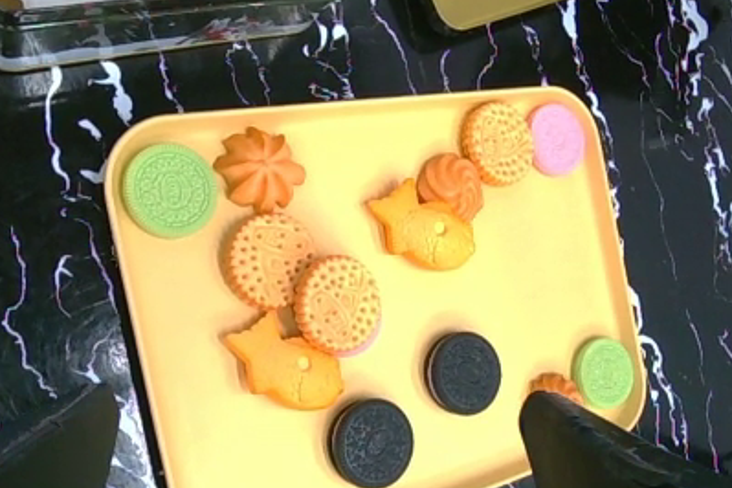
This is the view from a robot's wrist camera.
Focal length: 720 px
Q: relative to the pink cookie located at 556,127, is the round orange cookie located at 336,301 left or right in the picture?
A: left
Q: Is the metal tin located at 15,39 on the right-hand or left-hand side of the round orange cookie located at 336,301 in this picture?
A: left
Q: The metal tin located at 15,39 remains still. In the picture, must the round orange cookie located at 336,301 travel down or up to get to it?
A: up
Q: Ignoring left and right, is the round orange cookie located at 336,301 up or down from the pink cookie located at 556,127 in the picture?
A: down
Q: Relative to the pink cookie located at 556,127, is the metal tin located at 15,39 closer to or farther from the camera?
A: closer
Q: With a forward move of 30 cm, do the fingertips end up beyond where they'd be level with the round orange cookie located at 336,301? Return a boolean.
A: True
